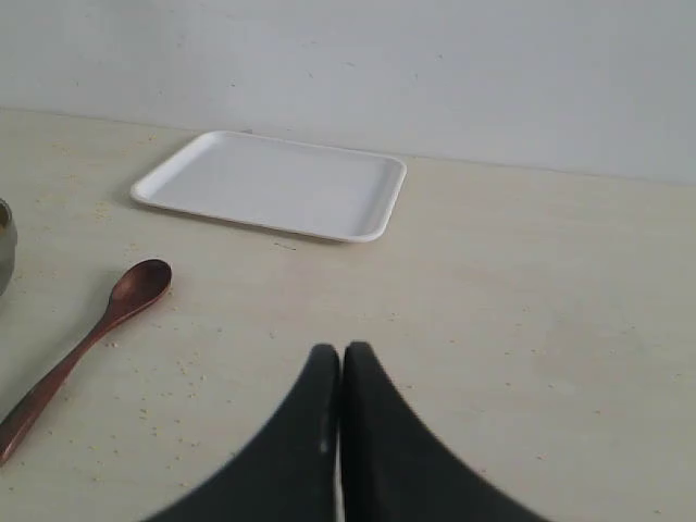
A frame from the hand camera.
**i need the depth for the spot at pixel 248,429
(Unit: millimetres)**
325 millimeters

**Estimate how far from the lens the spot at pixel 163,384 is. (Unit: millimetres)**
351 millimeters

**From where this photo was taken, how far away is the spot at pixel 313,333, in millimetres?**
396 millimeters

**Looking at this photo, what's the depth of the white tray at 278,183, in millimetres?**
589 millimeters

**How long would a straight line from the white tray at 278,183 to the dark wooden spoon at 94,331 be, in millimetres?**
269 millimeters

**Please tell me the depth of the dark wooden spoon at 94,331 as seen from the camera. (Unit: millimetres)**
373 millimeters

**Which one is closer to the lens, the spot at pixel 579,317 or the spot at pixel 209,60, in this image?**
The spot at pixel 579,317

